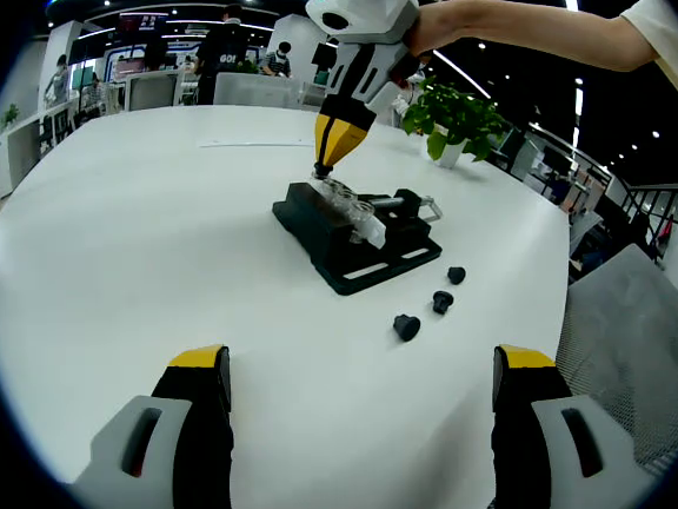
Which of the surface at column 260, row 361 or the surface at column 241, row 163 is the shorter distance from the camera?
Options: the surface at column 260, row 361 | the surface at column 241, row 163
the surface at column 260, row 361
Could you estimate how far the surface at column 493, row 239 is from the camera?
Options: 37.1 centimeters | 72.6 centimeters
37.1 centimeters
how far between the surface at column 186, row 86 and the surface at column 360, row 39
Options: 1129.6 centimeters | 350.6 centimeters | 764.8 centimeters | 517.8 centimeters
350.6 centimeters
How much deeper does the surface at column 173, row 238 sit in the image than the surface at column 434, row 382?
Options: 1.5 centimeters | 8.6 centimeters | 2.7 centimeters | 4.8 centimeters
4.8 centimeters
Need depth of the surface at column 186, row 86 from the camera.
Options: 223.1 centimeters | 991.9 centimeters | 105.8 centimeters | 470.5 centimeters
223.1 centimeters
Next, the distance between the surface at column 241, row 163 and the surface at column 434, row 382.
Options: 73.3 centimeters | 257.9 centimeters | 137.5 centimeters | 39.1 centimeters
39.1 centimeters
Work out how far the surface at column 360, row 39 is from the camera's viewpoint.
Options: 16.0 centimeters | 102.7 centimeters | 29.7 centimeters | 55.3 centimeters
16.0 centimeters
